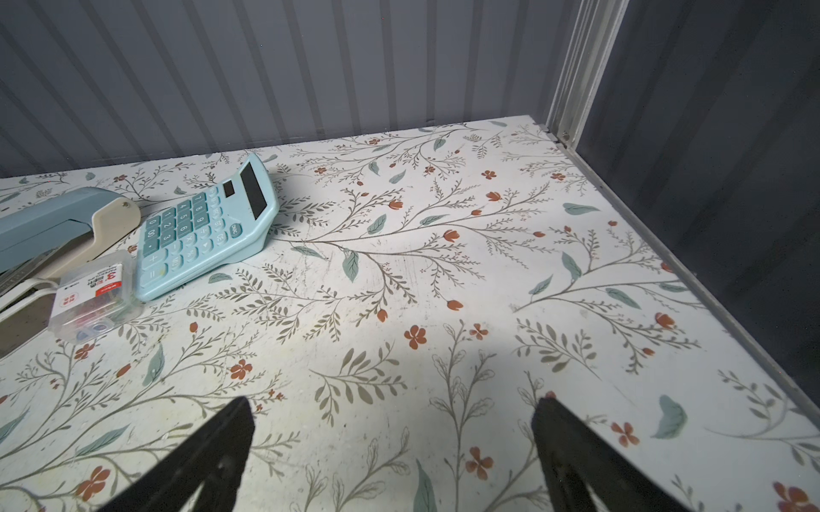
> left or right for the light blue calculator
left
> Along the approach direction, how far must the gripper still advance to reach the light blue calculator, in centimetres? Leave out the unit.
19.3
